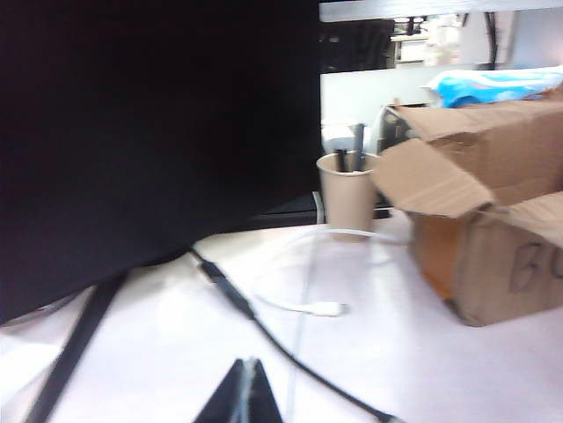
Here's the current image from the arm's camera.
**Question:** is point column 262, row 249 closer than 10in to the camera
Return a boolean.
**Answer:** False

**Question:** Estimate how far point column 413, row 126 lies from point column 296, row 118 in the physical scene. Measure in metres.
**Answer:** 0.13m

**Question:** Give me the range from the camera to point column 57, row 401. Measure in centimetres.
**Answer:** 30cm

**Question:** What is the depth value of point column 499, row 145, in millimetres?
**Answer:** 373mm

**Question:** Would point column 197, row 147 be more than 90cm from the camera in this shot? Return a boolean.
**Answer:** False

